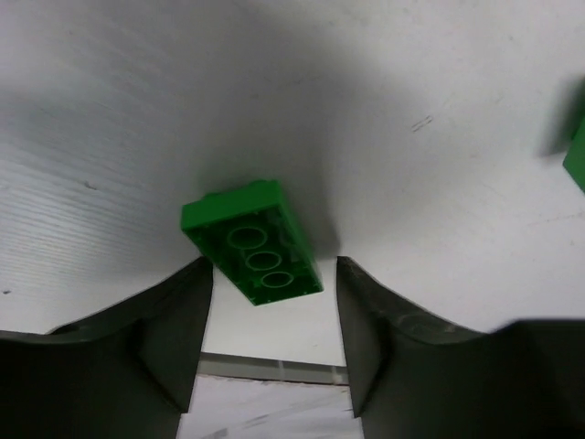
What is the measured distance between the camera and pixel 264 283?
142 millimetres

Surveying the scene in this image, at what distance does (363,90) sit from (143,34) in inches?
2.05

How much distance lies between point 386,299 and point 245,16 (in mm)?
76

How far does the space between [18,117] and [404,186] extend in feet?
0.37

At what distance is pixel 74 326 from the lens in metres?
0.07

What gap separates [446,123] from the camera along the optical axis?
0.10 metres

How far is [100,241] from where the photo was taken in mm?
130

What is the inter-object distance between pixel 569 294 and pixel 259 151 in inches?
8.78

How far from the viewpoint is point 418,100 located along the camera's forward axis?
0.09 meters

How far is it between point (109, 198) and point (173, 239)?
0.03 metres

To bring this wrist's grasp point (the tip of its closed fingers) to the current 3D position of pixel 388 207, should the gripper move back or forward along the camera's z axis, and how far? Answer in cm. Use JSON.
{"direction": "back", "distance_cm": 2.0}

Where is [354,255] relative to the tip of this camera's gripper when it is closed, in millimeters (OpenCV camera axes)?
(35, -3, 6)

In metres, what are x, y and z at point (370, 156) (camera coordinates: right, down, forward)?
(0.026, -0.020, 0.109)

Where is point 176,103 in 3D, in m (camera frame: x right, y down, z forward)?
(-0.027, -0.029, 0.088)

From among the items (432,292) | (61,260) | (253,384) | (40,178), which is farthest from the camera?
(253,384)

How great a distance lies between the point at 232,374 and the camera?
0.932 feet

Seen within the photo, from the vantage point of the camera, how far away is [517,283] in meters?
0.20

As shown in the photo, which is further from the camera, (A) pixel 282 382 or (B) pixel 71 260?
(A) pixel 282 382

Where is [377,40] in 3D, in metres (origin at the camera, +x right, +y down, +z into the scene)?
(0.021, -0.041, 0.080)

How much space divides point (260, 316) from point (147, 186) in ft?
0.37

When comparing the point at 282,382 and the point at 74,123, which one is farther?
the point at 282,382

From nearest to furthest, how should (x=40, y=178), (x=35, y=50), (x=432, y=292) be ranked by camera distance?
(x=35, y=50)
(x=40, y=178)
(x=432, y=292)

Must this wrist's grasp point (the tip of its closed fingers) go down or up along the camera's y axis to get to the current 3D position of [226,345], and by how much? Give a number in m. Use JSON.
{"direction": "down", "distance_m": 0.063}

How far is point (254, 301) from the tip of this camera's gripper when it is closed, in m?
0.02

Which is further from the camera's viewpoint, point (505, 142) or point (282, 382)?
point (282, 382)

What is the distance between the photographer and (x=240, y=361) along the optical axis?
0.876ft

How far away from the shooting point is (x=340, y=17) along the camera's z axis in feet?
0.25
